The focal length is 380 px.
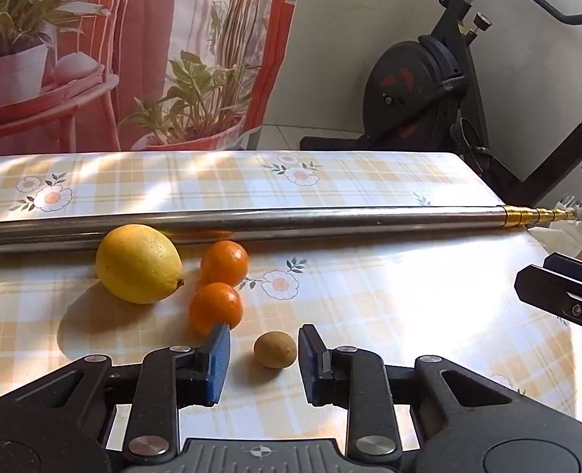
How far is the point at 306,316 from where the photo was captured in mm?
300

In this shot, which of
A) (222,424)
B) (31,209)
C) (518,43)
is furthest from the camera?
(518,43)

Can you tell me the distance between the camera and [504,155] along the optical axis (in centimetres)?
115.6

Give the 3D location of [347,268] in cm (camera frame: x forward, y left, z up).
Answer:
(35.0, -5.2, -2.9)

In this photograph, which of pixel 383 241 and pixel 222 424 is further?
pixel 383 241

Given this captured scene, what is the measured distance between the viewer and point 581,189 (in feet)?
2.486

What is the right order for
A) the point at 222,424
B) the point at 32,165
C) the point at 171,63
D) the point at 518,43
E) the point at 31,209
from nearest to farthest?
the point at 222,424, the point at 31,209, the point at 32,165, the point at 171,63, the point at 518,43

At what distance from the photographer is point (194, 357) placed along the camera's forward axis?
4.15 inches

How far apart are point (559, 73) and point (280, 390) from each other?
128.3cm

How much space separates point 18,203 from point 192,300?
0.687ft

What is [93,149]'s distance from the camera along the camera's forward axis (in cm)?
65.1

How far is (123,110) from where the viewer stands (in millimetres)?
677

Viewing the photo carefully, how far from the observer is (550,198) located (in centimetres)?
81.9

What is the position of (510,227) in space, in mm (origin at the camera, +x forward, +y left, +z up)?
(487, -315, 14)

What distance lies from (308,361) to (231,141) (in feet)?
3.086

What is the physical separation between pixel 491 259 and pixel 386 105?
3.334 ft

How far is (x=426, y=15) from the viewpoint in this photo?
1.314 m

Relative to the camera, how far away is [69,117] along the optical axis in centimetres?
56.1

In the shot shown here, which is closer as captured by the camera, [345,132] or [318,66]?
[318,66]

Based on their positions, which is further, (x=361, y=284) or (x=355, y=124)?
(x=355, y=124)

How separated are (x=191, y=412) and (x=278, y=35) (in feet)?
3.010

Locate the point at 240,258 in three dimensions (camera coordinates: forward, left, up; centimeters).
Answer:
(29.0, 3.8, -1.7)

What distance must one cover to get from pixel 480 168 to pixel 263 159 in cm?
56.0
